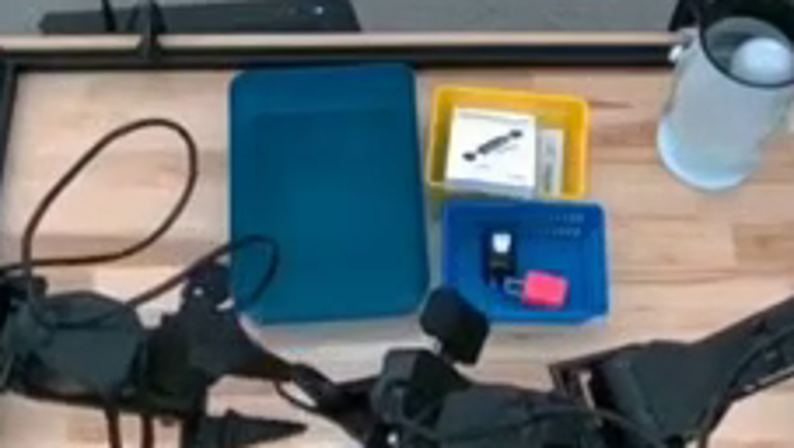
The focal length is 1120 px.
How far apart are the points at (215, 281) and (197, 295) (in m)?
0.070
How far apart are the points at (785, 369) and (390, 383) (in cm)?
24.8
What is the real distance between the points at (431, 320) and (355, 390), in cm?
7.9
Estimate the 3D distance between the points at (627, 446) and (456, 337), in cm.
15.9
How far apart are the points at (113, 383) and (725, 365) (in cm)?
41.5
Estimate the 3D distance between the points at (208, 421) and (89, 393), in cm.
8.5
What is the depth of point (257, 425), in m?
0.819
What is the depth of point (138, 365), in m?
0.789
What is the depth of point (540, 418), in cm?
66.1
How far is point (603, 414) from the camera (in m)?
0.727
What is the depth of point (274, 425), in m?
0.828
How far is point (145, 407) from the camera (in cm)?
79.9
